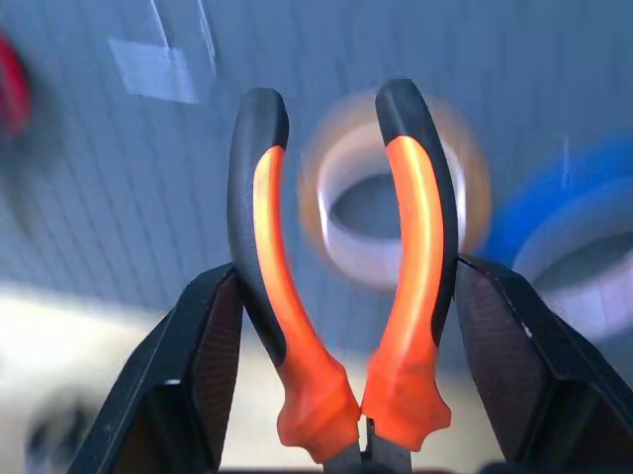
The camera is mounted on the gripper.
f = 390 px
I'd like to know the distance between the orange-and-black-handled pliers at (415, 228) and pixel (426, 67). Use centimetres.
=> approximately 12.4 cm
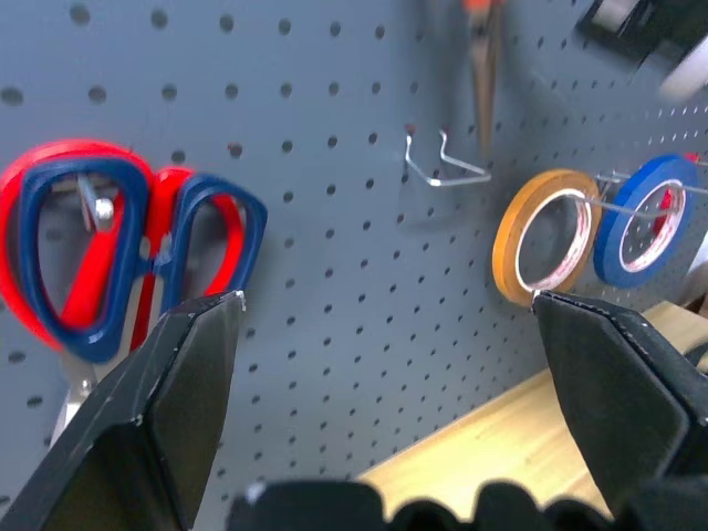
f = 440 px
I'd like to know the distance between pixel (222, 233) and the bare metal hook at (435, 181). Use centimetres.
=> approximately 12.9 cm
